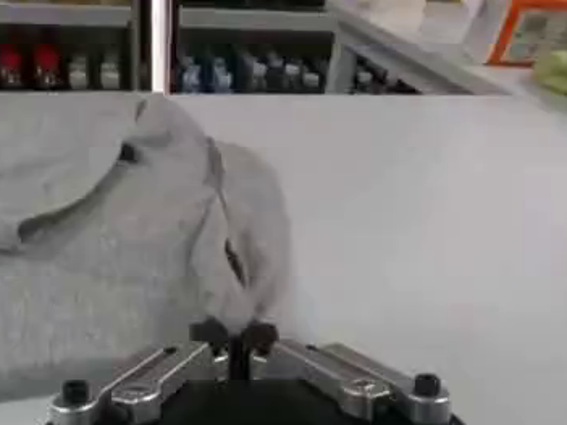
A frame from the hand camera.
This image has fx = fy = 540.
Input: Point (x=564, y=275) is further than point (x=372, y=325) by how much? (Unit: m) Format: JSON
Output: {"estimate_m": 0.069}
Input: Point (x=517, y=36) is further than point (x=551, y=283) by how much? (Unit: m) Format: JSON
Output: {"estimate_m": 0.419}
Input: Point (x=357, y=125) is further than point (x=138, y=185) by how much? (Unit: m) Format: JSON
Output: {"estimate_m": 0.154}
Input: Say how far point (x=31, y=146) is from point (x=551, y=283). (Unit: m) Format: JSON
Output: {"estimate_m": 0.337}
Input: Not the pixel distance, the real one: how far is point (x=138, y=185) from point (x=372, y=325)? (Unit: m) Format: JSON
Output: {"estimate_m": 0.166}
